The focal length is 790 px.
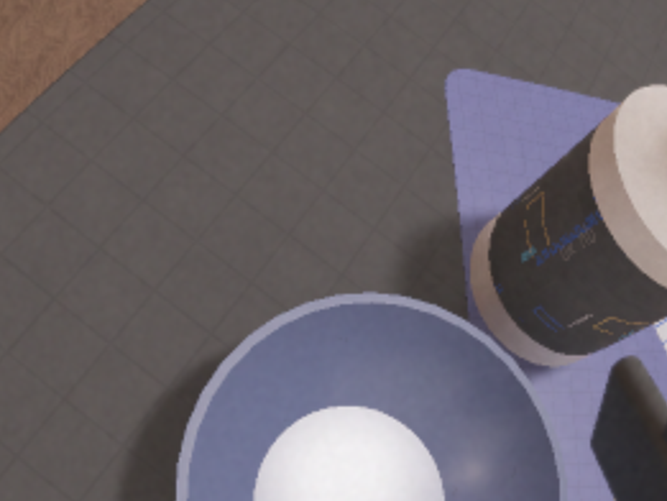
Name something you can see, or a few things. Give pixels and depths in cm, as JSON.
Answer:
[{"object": "bowl", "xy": [369, 476], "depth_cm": 24.9}, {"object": "bottle", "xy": [642, 215], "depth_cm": 20.9}]

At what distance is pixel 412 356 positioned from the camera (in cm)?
25.3

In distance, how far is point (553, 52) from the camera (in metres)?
0.36

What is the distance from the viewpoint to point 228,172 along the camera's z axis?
0.918 ft

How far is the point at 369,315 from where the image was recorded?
0.24 m

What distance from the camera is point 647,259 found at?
0.705 feet

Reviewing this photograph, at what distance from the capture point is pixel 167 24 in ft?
0.97

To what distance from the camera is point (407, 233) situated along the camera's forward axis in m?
0.29

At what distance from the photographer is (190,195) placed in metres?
0.27
